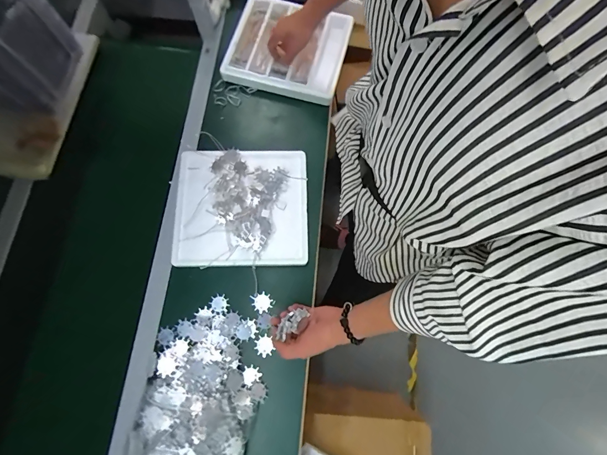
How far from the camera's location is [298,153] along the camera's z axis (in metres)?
0.718

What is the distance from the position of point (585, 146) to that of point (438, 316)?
0.874 ft

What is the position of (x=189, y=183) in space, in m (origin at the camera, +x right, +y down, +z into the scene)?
(-0.240, -0.093, 0.684)

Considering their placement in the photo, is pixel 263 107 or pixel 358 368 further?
pixel 358 368

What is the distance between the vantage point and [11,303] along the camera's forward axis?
64.5 centimetres

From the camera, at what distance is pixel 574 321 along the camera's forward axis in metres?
0.235

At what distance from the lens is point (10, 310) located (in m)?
0.641

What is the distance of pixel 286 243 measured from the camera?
0.673 metres

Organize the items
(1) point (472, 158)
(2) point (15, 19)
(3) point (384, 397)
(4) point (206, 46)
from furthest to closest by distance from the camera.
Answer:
(3) point (384, 397) > (4) point (206, 46) > (2) point (15, 19) > (1) point (472, 158)

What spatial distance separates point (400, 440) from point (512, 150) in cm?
96.7

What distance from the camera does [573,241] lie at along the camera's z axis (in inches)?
6.89

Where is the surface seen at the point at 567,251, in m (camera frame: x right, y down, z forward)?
(0.144, 0.013, 0.176)

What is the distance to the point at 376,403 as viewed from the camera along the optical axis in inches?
49.15

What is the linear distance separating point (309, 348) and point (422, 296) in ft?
0.654

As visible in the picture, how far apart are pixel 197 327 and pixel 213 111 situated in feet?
1.617

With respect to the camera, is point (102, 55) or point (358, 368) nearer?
point (102, 55)

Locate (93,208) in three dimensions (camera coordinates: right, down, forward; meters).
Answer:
(-0.511, -0.046, 0.787)

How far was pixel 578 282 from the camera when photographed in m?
0.174

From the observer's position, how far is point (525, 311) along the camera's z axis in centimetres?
28.1

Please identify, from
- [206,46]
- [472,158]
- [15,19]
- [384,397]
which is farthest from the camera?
[384,397]

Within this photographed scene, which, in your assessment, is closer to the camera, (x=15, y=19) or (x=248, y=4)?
(x=15, y=19)

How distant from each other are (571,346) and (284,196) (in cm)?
53.8

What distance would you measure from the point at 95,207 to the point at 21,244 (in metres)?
0.167
